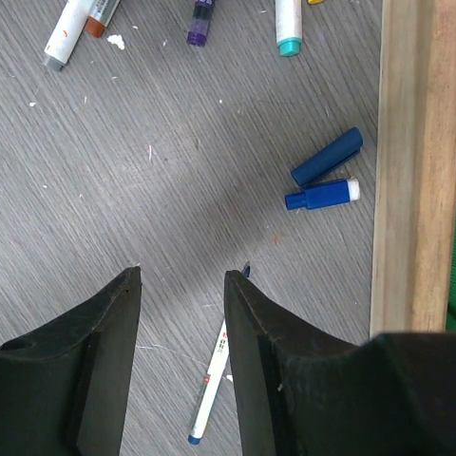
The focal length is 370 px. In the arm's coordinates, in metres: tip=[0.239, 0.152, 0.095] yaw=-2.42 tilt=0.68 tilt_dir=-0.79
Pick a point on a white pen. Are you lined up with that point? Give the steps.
White pen: at (216, 370)
Going straight down, the gripper lands at: (191, 234)
Error right in the picture ~ 0.016 m
Error up in the picture ~ -0.092 m
Picture right, in the arm's axes = (cos(yaw), sin(yaw)) = (cos(-2.42), sin(-2.42)) = (-0.751, -0.661)
Picture up, in the arm's axes = (-sin(yaw), cos(yaw)) = (0.661, -0.751)
Move = error right * picture right + error up * picture up = 0.016 * (-0.751, -0.661) + (-0.092) * (0.661, -0.751) = (-0.073, 0.059) m
Target = tip + move = (0.239, 0.152) + (-0.073, 0.059) = (0.166, 0.211) m
Distance to move = sqrt((-0.073)**2 + 0.059**2) = 0.094 m
Lined up (within 0.02 m)? 0.094 >= 0.02, so no
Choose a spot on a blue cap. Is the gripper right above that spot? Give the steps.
Blue cap: at (347, 146)
Going straight down, the gripper lands at: (191, 234)
Error right in the picture ~ 0.086 m
Error up in the picture ~ 0.052 m
Picture right, in the arm's axes = (cos(yaw), sin(yaw)) = (cos(-2.42), sin(-2.42)) = (-0.751, -0.661)
Picture up, in the arm's axes = (-sin(yaw), cos(yaw)) = (0.661, -0.751)
Move = error right * picture right + error up * picture up = 0.086 * (-0.751, -0.661) + 0.052 * (0.661, -0.751) = (-0.030, -0.096) m
Target = tip + move = (0.239, 0.152) + (-0.030, -0.096) = (0.209, 0.056) m
Distance to move = sqrt((-0.030)**2 + (-0.096)**2) = 0.101 m
Lined up (within 0.02 m)? 0.101 >= 0.02, so no
